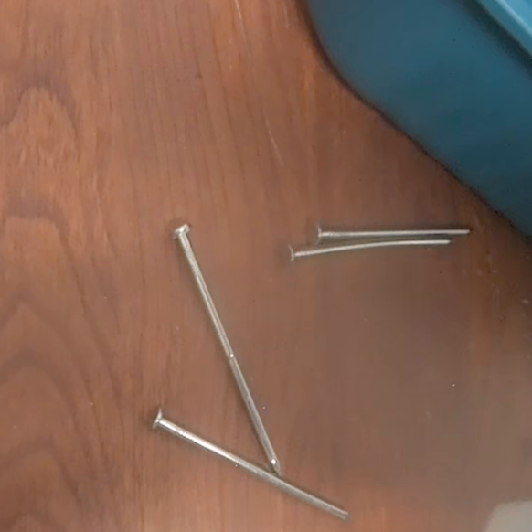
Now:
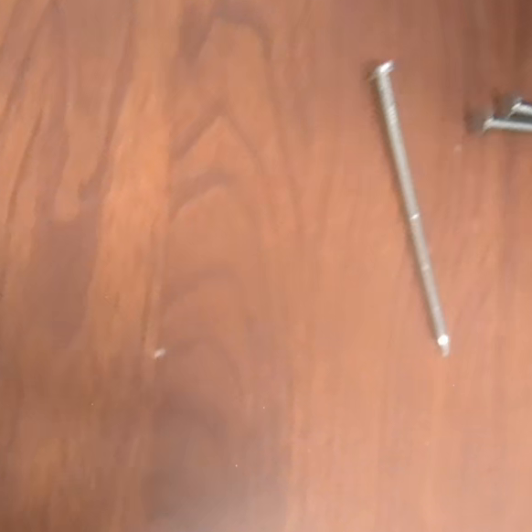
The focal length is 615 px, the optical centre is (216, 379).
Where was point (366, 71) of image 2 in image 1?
[167, 233]
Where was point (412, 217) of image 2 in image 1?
[229, 354]
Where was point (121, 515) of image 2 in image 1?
out of view
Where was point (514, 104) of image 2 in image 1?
[321, 232]
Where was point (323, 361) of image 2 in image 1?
[154, 505]
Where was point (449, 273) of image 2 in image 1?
[277, 396]
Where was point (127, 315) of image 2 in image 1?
out of view
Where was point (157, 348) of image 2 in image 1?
out of view
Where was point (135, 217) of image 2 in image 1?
out of view
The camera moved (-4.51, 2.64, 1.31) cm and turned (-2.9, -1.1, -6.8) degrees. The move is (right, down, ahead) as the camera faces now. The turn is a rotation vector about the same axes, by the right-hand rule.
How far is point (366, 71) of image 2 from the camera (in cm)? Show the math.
In image 1: (167, 233)
Lens distortion: small, but non-square pixels can throw off triangulation
Depth by eye ≈ 16.4 cm
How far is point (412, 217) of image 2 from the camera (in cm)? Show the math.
In image 1: (229, 354)
Lens distortion: small, but non-square pixels can throw off triangulation
Depth by eye ≈ 16.9 cm
